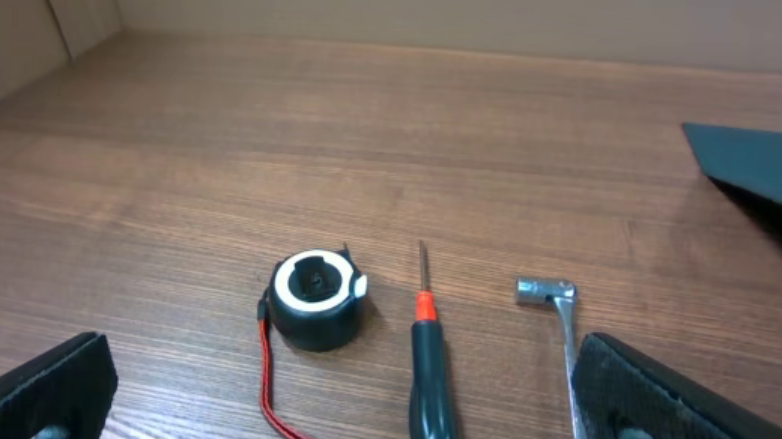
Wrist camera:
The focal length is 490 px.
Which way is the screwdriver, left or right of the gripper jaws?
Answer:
right
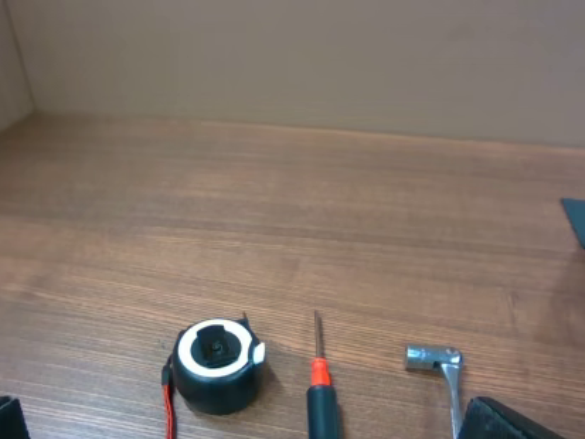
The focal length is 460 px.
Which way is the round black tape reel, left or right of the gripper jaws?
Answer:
left
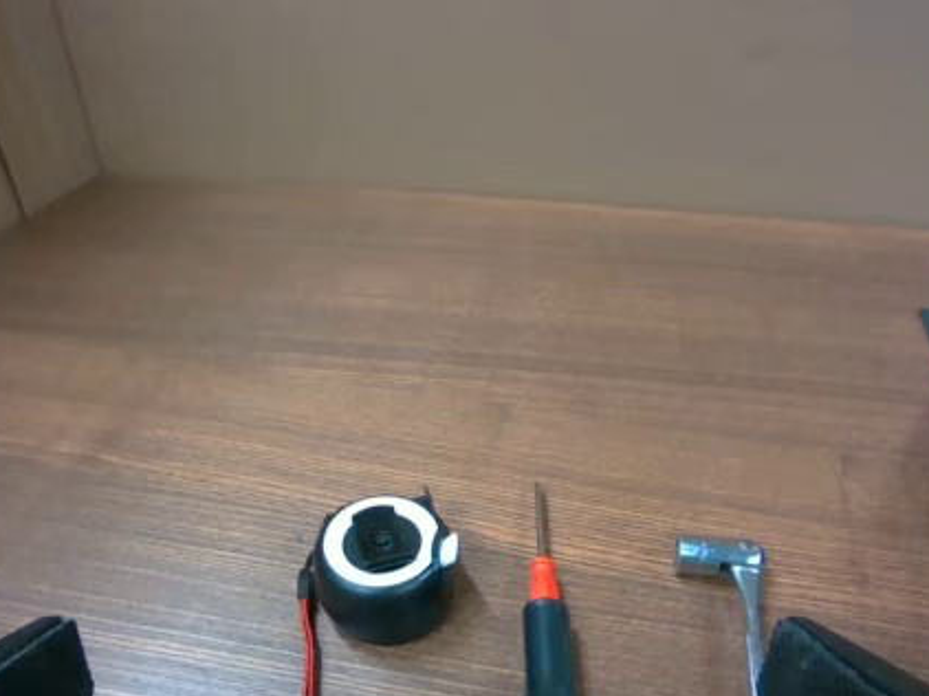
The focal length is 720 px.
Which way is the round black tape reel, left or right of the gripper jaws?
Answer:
left
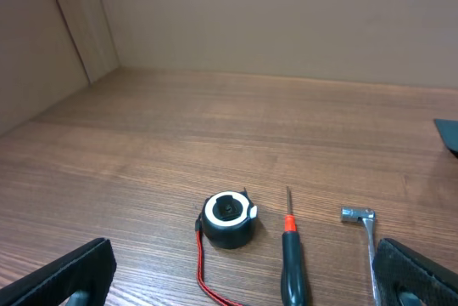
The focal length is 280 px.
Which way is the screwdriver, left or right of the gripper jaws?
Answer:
right
